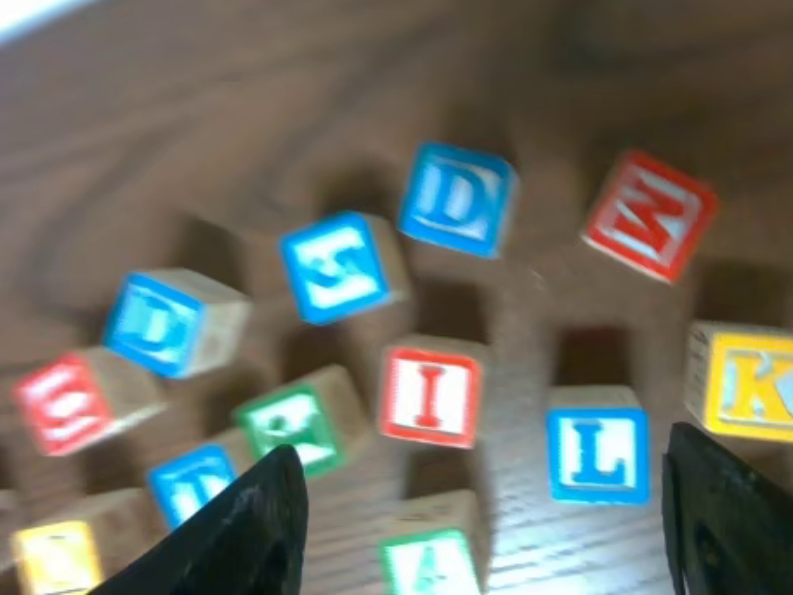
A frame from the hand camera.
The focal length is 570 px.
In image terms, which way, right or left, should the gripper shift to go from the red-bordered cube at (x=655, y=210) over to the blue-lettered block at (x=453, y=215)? Left
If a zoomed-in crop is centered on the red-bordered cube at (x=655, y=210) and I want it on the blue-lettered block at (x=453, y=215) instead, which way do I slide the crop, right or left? Left
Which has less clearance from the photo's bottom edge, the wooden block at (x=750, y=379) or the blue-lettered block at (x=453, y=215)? The wooden block
